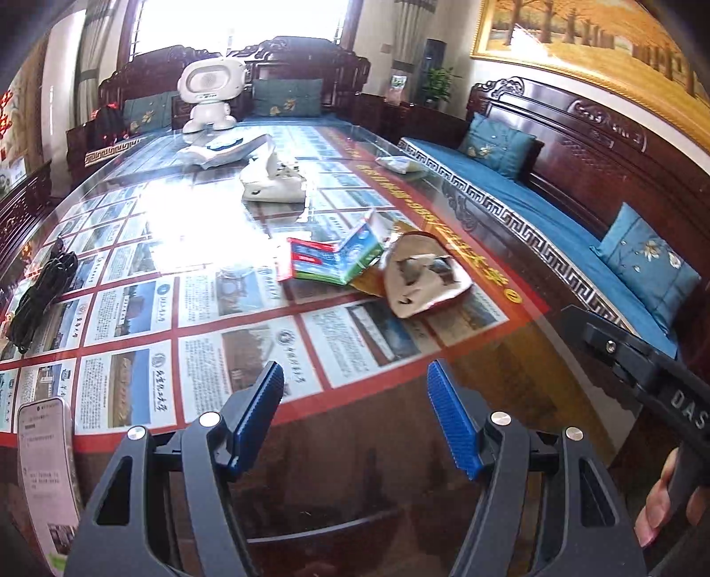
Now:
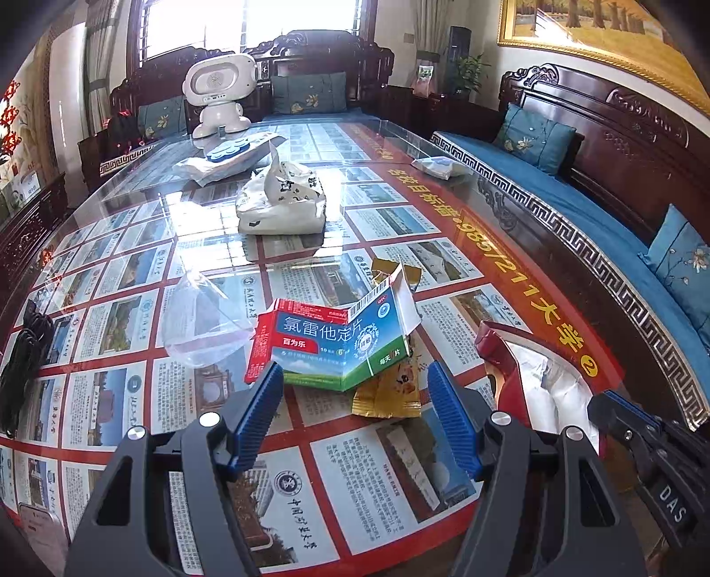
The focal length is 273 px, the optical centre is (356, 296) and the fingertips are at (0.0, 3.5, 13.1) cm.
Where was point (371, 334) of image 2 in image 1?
[357, 249]
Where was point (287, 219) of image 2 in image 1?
[281, 189]
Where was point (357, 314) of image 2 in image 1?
[343, 244]
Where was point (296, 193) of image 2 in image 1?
[288, 172]
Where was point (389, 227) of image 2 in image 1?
[355, 201]
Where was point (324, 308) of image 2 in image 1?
[317, 243]
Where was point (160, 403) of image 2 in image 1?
[187, 298]
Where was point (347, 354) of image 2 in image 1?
[340, 265]
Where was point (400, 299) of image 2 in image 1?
[375, 227]
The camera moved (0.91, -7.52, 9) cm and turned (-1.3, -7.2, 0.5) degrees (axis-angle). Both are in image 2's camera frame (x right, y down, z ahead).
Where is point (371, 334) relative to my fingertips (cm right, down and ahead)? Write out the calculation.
In image 1: (357, 249)
Lens distortion: small
Without the rotation = (357, 249) rotated by (1.3, 7.2, -0.5) degrees = (391, 242)
Parallax in y = 242 - 334 = -92 px
Pixels from centre = 242 - 296 = -54 px
Depth = (focal length × move down - pixels from centre × move ahead) / parallax = (273 × (-7.52) - (-54) × 9) / (-92) = (-2052.96 - (-486)) / (-92) = -1566.96 / (-92) = 17.0 cm
Right of the camera = (x - centre x) × depth / focal length = (371 - 356) × 17.0 / 273 = 0.9 cm
Down from the camera = (y - centre y) × depth / focal length = (334 - 296) × 17.0 / 273 = 2.4 cm
From the fingertips = (right, down, depth) - fingertips = (0.9, 2.4, 17.0) - (0.0, 3.5, 13.1) = (0.9, -1.1, 3.9) cm
Between the fingers? no
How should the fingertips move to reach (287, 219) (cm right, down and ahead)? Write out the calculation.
In image 1: (281, 189)
Lens distortion: too large to triangulate
Estimated depth ≈ 26.4 cm
Right of the camera ≈ -7.1 cm
Down from the camera ≈ -7.9 cm
From the fingertips = (right, down, depth) - fingertips = (-7.1, -7.9, 26.4) - (0.0, 3.5, 13.1) = (-7.1, -11.4, 13.3) cm
Between the fingers? no
